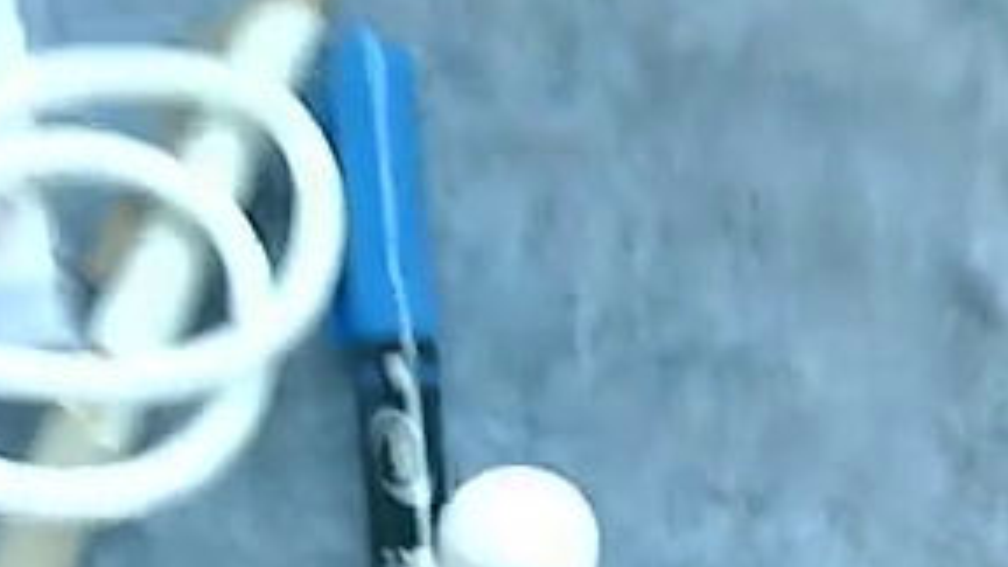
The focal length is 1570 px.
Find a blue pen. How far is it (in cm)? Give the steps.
Position in the image: (372, 110)
Edge pixels: (342, 345), (436, 339)
Apparent size = sqrt((436 - 342)**2 + (345 - 339)**2) = 94 px
Actual size ~ 1.3 cm
Distance from the camera = focal length * actual size / apparent size = 1570 * 1.3 / 94 = 21.7 cm
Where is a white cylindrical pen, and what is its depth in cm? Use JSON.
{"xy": [519, 537], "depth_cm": 12.0}
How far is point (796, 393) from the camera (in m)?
0.209
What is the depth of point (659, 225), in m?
0.214
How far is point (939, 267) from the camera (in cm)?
21.0
